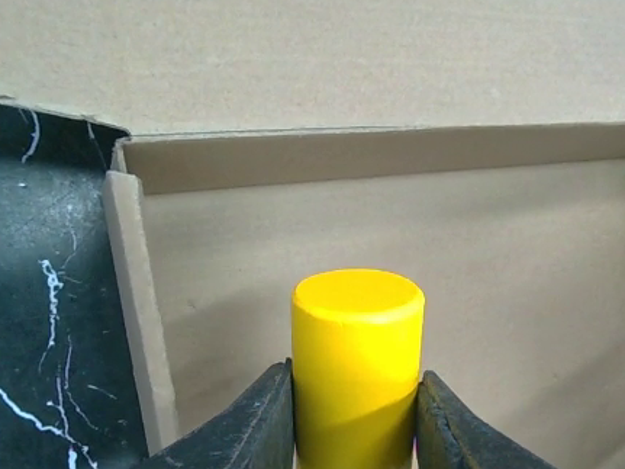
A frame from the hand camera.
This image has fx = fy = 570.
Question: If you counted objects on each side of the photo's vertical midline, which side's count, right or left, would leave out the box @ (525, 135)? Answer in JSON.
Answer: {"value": "left"}

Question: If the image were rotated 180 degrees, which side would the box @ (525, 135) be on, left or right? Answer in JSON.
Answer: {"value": "left"}

